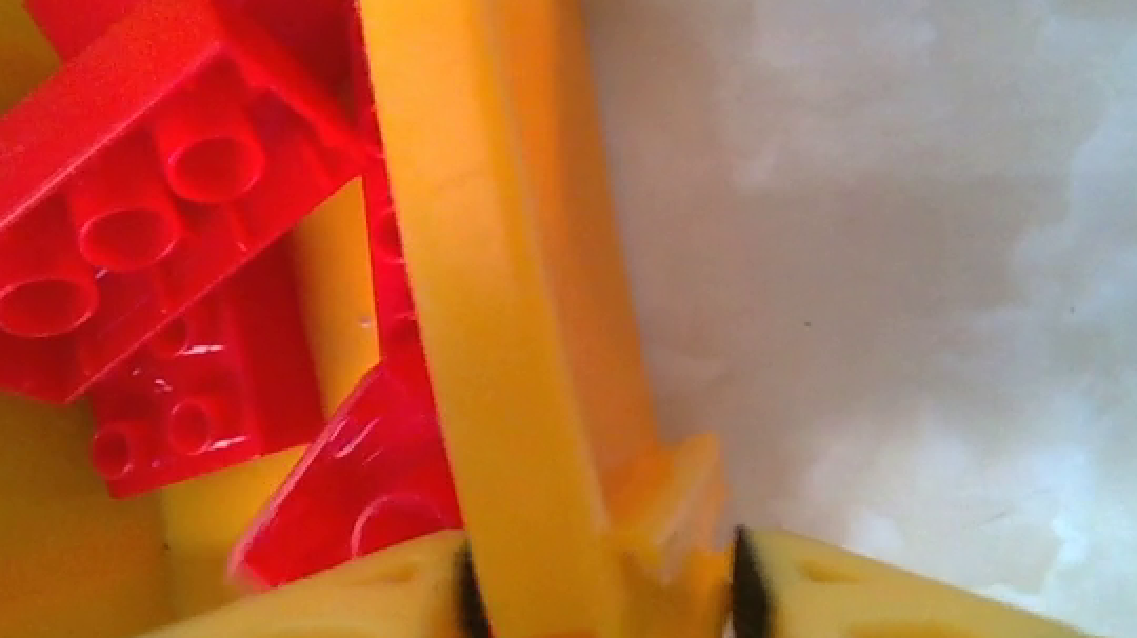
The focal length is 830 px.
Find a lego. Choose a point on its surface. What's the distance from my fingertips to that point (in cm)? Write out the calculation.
Where the fingertips would meet: at (612, 570), depth ≈ 9.3 cm
Lego: at (215, 394), depth ≈ 13.1 cm
Ahead = object depth − fingertip depth = 13.1 − 9.3 = 3.8 cm
Right of the fingertips ≈ -6.3 cm
Down from the fingertips ≈ -1.4 cm
Total distance = √(ahead² + right² + down²) = √(3.8² + (-6.3)² + (-1.4)²) = 7.5 cm
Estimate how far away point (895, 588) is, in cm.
7.4
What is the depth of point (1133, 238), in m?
0.12
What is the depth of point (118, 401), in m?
0.13
